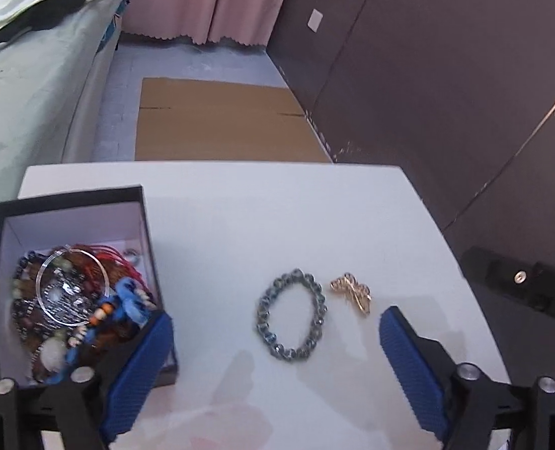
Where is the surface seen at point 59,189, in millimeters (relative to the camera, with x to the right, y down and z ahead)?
(-192, -32, 222)

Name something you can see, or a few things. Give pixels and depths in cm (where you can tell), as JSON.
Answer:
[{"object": "dark grey beaded bracelet", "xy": [291, 315]}, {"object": "black open box", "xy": [71, 199], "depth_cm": 16.4}, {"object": "small gold ornament", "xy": [351, 293], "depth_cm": 25.2}, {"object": "white tabletop", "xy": [278, 215], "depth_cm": 28.3}]

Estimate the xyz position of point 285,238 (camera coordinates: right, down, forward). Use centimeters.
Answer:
(0.7, 1.2, 26.9)

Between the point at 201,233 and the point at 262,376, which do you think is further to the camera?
the point at 201,233

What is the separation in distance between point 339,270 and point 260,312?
0.086 m

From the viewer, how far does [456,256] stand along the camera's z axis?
669 millimetres

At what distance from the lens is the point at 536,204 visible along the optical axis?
464 mm

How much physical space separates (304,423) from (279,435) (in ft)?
0.067

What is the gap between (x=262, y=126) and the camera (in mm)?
1127

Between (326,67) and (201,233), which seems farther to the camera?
(326,67)

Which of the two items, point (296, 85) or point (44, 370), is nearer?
point (44, 370)

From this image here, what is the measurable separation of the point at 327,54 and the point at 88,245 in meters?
1.175

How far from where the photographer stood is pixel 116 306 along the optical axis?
5.57 inches

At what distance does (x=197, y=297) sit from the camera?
0.212 metres

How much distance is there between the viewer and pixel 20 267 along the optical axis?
0.490 ft

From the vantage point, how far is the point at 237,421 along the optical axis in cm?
16.8

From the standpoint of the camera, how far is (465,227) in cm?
63.8

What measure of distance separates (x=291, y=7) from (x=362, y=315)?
1.585 m
